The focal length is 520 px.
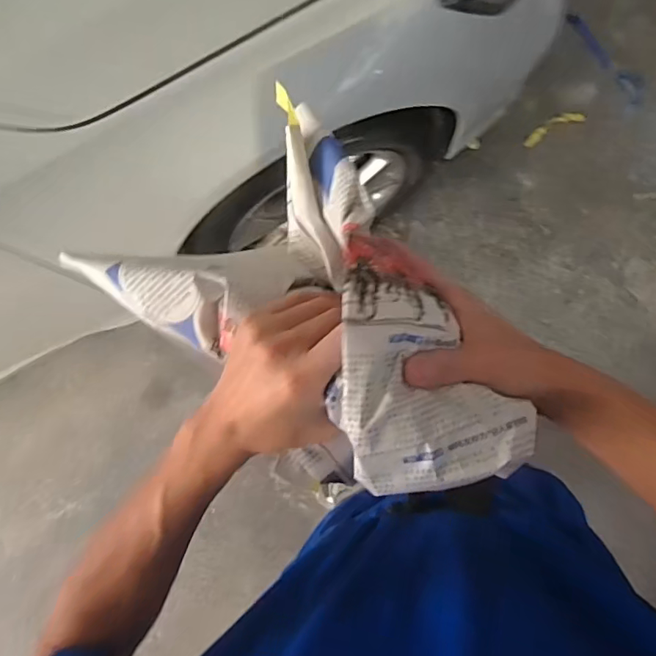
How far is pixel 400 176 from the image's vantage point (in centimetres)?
126.0

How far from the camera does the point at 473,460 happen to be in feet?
0.966

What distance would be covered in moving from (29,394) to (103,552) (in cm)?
155.3

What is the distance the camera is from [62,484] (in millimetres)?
1591

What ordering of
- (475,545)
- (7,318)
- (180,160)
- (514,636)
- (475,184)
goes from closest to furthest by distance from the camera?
(514,636) → (475,545) → (180,160) → (7,318) → (475,184)

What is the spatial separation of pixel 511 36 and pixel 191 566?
57.81 inches

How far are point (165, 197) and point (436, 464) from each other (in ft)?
2.629

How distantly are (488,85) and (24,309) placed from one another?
48.31 inches

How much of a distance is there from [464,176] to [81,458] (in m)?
1.419

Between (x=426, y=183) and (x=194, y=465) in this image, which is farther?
(x=426, y=183)

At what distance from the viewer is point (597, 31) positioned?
151.9 cm

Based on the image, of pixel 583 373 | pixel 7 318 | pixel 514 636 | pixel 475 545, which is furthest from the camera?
pixel 7 318

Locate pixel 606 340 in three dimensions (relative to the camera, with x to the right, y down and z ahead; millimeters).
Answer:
(751, 33, 1397)

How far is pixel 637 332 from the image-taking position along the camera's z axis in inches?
53.77

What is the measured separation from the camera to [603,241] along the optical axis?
1.423 metres

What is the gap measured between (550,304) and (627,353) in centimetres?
23.1

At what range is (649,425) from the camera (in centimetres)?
31.7

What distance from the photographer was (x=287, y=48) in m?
0.851

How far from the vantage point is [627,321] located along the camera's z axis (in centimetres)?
137.7

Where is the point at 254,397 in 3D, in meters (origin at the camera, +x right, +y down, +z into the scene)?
(-0.045, 0.043, 0.319)

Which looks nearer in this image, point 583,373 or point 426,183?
point 583,373

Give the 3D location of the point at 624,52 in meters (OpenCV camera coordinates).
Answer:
(0.859, -0.800, 1.504)

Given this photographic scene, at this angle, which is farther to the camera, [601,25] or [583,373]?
[601,25]
